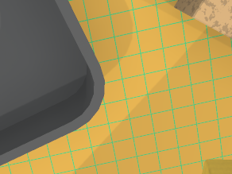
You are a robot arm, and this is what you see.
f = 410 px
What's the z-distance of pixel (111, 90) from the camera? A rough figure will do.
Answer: around 30 centimetres
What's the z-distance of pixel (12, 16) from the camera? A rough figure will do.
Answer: around 26 centimetres
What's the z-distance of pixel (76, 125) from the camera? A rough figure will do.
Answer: around 26 centimetres
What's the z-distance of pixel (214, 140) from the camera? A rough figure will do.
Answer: around 33 centimetres
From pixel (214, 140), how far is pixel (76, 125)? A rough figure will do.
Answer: around 12 centimetres
